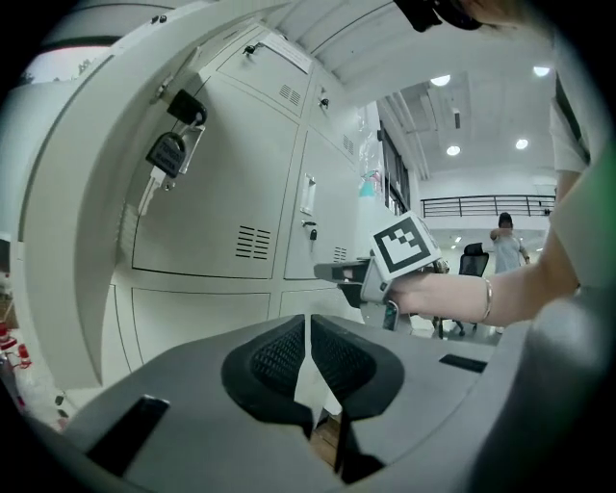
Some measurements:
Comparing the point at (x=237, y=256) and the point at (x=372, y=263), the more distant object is the point at (x=237, y=256).
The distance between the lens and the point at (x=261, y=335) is 7 cm.
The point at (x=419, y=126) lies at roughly 308 cm from the camera.
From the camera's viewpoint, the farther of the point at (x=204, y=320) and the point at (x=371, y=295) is the point at (x=204, y=320).
